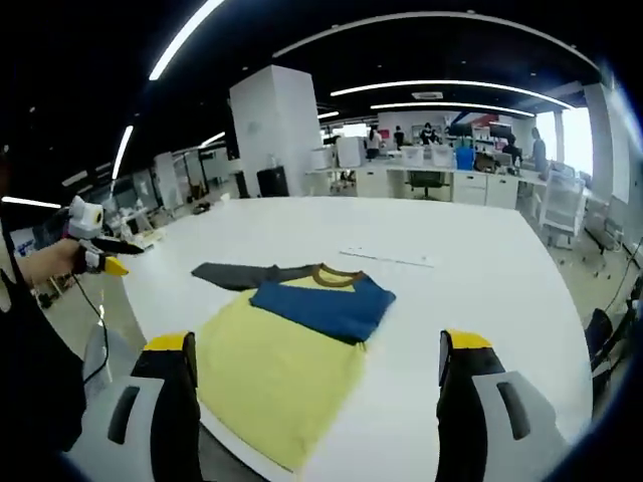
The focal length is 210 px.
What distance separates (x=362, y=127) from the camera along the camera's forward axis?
4.597 m

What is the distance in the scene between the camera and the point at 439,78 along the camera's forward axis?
300.6cm

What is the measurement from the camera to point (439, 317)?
34.6cm

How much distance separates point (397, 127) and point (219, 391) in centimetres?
696.8

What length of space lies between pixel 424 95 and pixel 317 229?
243.27 inches

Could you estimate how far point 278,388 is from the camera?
0.275 m

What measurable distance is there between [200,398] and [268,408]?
0.429ft

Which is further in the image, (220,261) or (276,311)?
(220,261)

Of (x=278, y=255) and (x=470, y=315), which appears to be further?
(x=278, y=255)

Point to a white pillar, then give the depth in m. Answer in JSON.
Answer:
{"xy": [274, 136], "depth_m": 2.811}

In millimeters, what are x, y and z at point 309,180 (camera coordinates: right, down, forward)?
(-115, -968, 3265)

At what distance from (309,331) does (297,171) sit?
9.683ft

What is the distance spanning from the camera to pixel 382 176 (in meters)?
2.328

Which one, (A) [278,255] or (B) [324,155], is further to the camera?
(B) [324,155]

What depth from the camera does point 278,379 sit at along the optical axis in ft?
0.957

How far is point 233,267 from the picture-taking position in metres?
0.662

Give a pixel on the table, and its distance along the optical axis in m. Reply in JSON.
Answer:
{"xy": [483, 281], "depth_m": 0.394}

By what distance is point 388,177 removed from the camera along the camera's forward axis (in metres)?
2.344

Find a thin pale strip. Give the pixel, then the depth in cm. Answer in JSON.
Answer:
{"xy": [388, 256], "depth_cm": 58.5}

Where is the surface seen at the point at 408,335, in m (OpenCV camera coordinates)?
(0.164, 0.170, 0.331)
